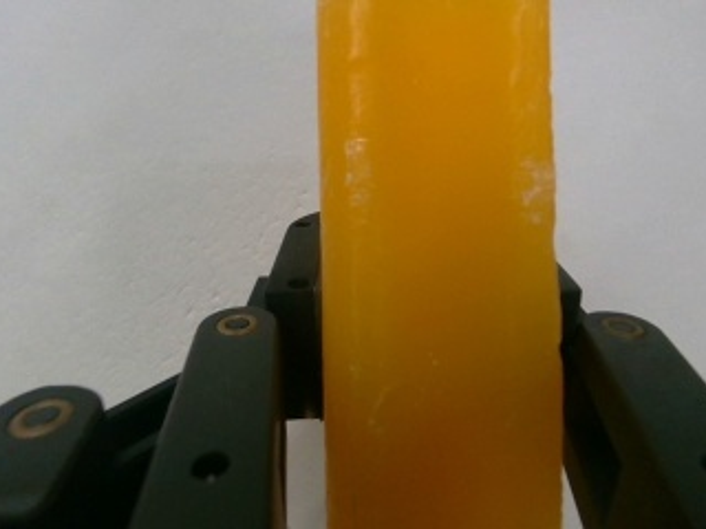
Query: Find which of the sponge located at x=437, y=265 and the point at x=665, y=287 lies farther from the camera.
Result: The point at x=665, y=287 is further.
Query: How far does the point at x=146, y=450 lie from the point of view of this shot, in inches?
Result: Depth: 2.7 in.
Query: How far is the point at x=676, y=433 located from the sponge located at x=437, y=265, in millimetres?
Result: Roughly 36 mm in a straight line.
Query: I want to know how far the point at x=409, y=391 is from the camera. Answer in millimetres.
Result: Estimated at 72 mm.
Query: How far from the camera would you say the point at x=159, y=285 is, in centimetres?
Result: About 15.0 cm from the camera.
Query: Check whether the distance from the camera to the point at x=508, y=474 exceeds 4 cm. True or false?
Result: true
